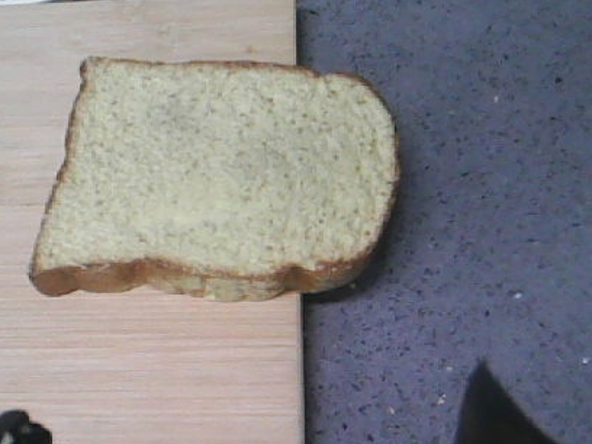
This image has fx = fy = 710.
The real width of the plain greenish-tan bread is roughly 13.8 centimetres.
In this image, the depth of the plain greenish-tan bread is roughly 29.0 centimetres.
